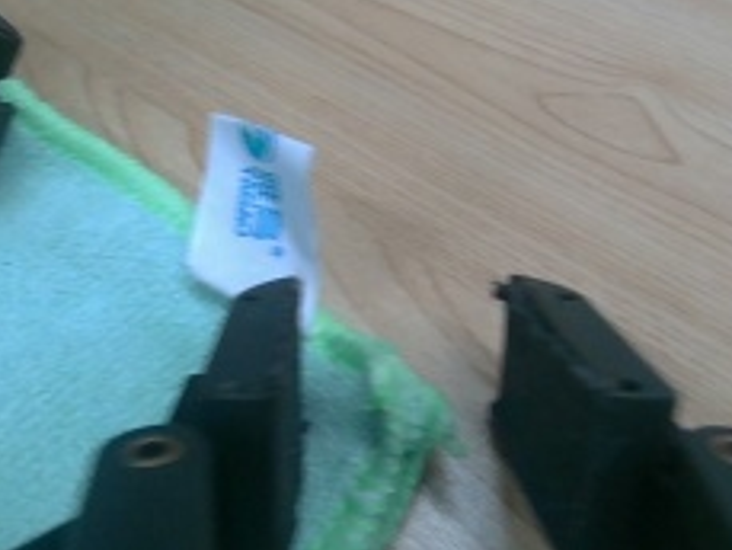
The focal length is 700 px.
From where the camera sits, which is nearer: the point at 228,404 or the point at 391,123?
the point at 228,404

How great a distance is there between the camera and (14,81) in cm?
15.5

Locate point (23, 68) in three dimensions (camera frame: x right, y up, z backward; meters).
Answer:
(-0.081, 0.049, -0.162)

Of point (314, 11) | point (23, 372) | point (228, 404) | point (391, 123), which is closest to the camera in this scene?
point (228, 404)

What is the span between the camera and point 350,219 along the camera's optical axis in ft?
0.435

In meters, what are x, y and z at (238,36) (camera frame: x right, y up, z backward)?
(-0.030, 0.056, -0.165)

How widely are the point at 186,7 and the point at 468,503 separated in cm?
13.6

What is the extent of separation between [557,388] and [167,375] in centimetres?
5.4

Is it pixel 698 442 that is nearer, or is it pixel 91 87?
pixel 698 442

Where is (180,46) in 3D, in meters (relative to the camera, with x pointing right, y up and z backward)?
(-0.044, 0.054, -0.164)

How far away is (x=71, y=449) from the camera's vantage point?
0.302 feet

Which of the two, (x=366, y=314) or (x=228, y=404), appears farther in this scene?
(x=366, y=314)

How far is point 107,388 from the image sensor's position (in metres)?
0.097

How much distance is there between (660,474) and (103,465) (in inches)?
2.17

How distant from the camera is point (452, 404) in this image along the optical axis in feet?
0.343

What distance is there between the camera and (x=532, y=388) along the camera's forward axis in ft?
0.273

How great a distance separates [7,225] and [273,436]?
0.272 feet

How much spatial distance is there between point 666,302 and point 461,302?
0.035 m

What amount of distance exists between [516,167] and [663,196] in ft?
0.091

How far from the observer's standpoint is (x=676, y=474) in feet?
0.224

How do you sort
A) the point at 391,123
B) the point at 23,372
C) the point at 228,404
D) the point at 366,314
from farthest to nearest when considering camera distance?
the point at 391,123 > the point at 366,314 > the point at 23,372 > the point at 228,404

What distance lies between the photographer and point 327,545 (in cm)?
9.5

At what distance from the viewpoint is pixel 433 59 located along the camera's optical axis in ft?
0.516
